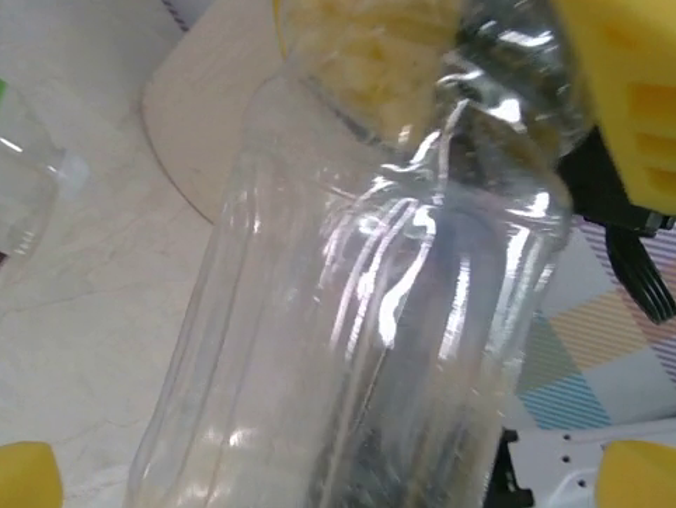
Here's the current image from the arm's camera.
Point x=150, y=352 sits 381 millimeters from the camera.
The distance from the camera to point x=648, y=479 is 80 millimeters.
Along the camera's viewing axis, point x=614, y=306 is 643 millimeters out.
